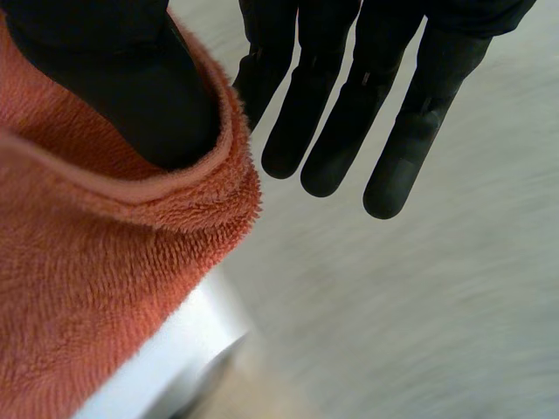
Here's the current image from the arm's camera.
Measured in 3D, the distance from pixel <517, 264> to pixel <536, 312> is 7.6 cm.
The Euclidean distance from pixel <527, 94> to pixel <473, 221> measures 18.4 cm.
Between pixel <421, 271> and pixel <472, 106>, the distance is 25.4 cm.
